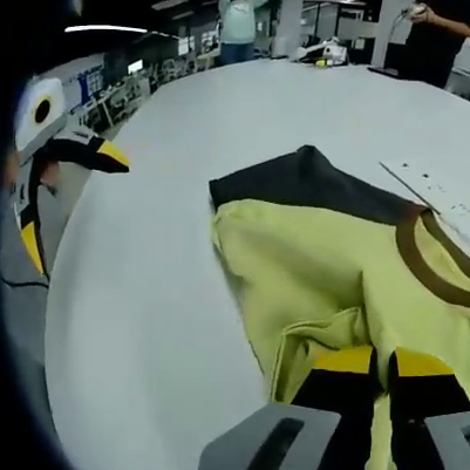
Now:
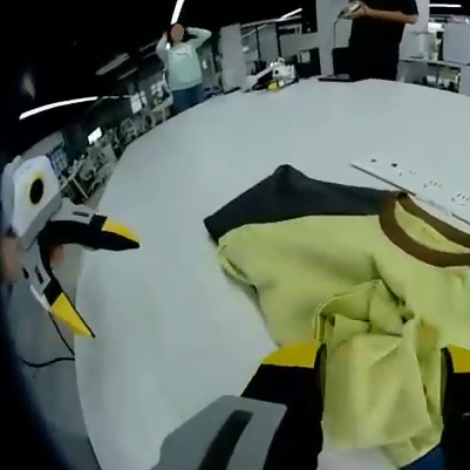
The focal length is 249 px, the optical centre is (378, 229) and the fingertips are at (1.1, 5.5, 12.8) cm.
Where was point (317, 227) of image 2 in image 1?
[326, 223]
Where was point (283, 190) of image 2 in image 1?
[301, 172]
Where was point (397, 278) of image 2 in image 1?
[400, 303]
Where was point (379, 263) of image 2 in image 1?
[383, 281]
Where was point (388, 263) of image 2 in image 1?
[394, 284]
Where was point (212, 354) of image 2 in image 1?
[177, 331]
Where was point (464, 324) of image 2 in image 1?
[461, 373]
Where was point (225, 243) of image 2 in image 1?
[223, 214]
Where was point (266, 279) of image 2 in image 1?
[255, 267]
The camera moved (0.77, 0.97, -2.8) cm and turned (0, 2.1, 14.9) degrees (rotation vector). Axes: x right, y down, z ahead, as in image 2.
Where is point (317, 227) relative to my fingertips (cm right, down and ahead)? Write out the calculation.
Match in image 1: (326, 223)
Lens distortion: small
Corrected for the turn = (326, 223) rotated by (0, -2.1, -14.9) degrees = (317, 238)
Parallax in y = 238 - 227 = 11 px
Pixels from centre = 238 - 229 = 9 px
Depth = (focal length * move down - pixels from centre * move ahead) / parallax = (249 * 0.97 - 9 * (-2.8)) / 11 = (241.53 - (-25.2)) / 11 = 266.73 / 11 = 24.2 cm
Right of the camera ≈ -6.2 cm
Down from the camera ≈ -0.1 cm
From the fingertips = (right, down, depth) - fingertips = (-6.2, -0.1, 24.2) - (1.1, 5.5, 12.8) = (-7.3, -5.6, 11.4) cm
Is that point where the fingertips would close? no
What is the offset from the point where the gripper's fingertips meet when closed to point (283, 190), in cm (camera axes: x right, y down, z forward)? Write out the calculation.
Match in image 1: (301, 172)
Lens distortion: small
Corrected for the turn = (301, 172) rotated by (0, -2.1, -14.9) degrees = (279, 194)
Parallax in x = 279 - 283 = -4 px, too small to triangulate
Estimated depth ≈ 30.0 cm
Right of the camera ≈ -12.3 cm
Down from the camera ≈ -5.0 cm
From the fingertips = (right, down, depth) - fingertips = (-12.3, -5.0, 30.0) - (1.1, 5.5, 12.8) = (-13.4, -10.5, 17.2) cm
Is that point where the fingertips would close? no
